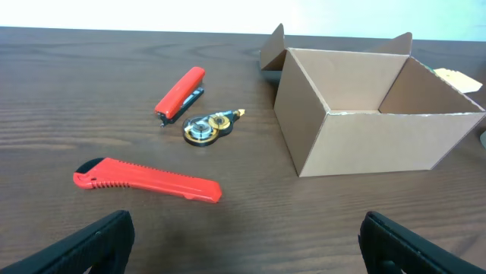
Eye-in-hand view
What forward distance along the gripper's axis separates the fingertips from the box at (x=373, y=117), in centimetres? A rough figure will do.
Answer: 15
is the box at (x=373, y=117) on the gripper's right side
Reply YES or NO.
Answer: YES
